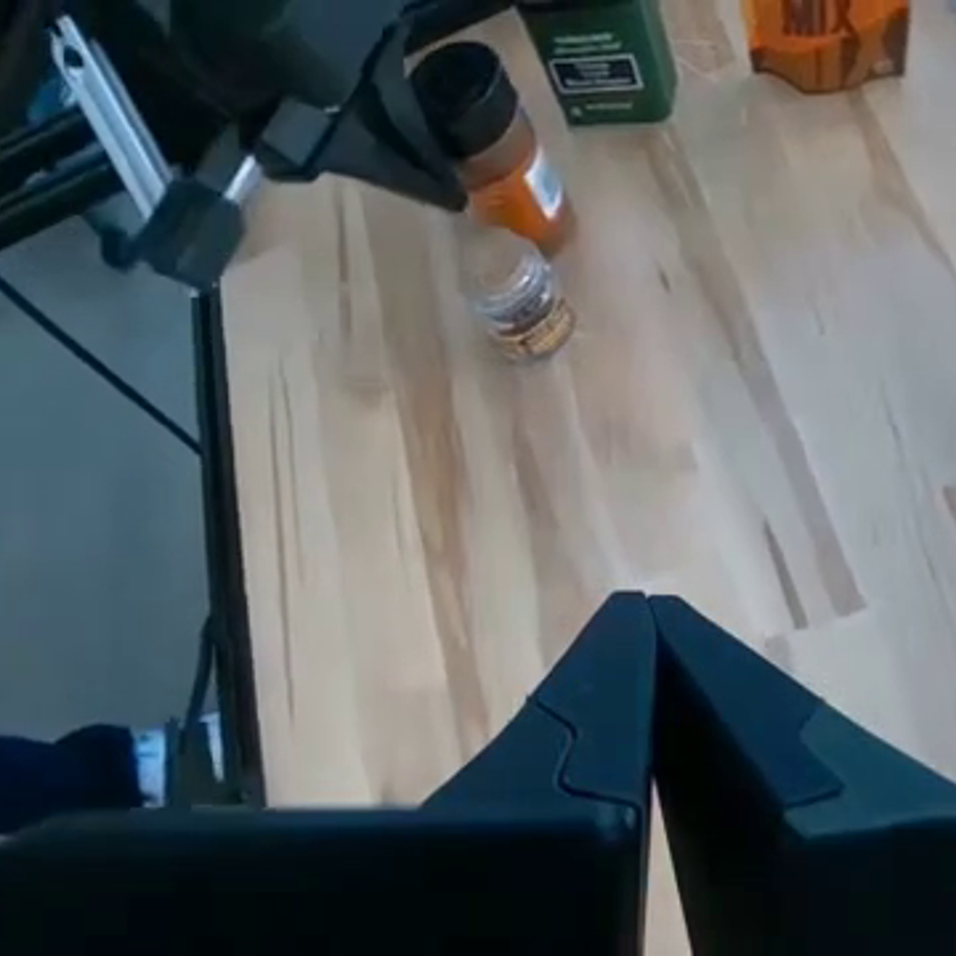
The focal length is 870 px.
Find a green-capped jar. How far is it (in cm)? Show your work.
Pixel: (601, 43)
Endpoints: (543, 62), (673, 62)
Apparent size = 673 - 543 = 130 px
Actual size ≈ 6.4 cm
Distance = focal length * actual size / apparent size = 870 * 6.4 / 130 = 42.8 cm
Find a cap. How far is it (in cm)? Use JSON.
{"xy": [466, 94], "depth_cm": 36.4}
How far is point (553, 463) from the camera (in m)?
0.399
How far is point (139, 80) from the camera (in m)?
0.494
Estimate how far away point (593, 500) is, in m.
0.387
